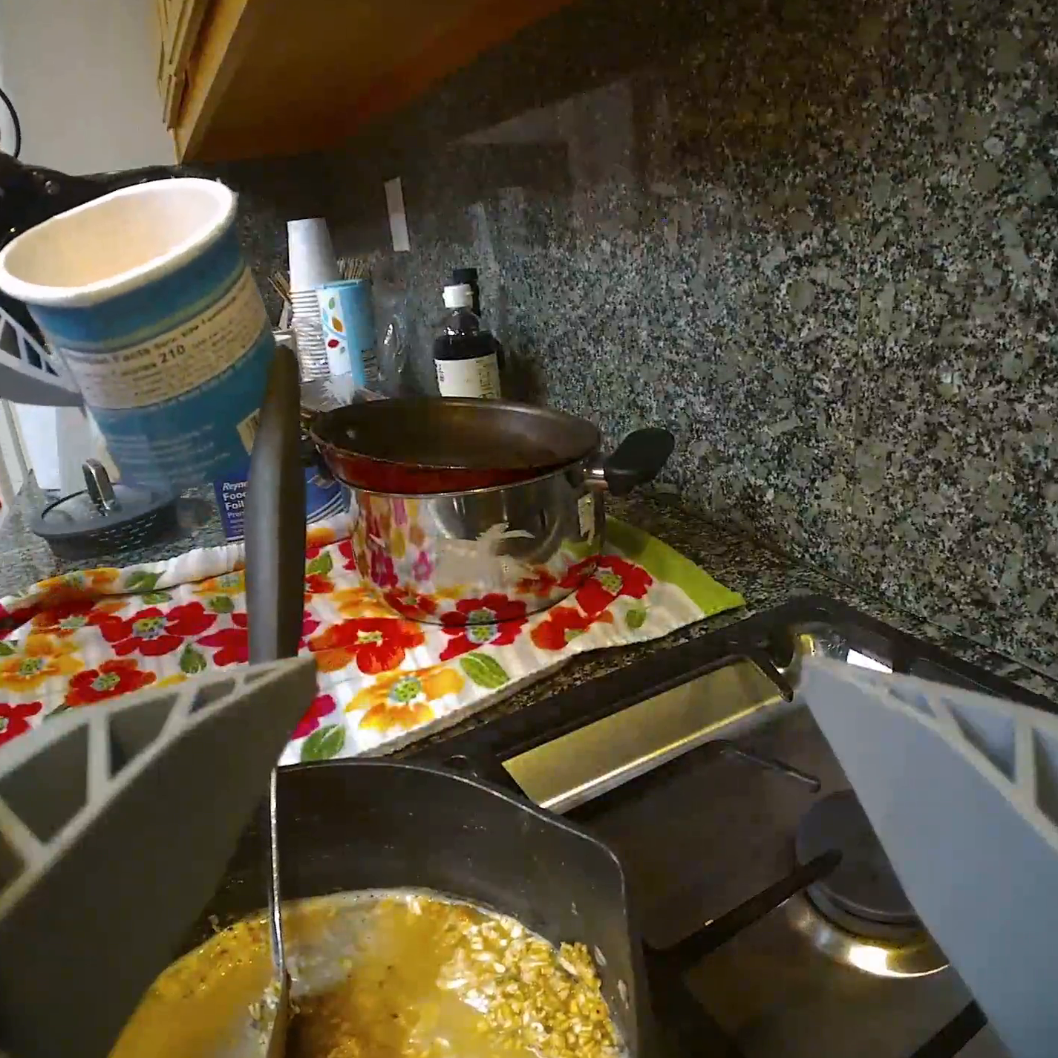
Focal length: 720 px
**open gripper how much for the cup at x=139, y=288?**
6.1 centimetres

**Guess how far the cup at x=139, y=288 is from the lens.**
18.6 centimetres

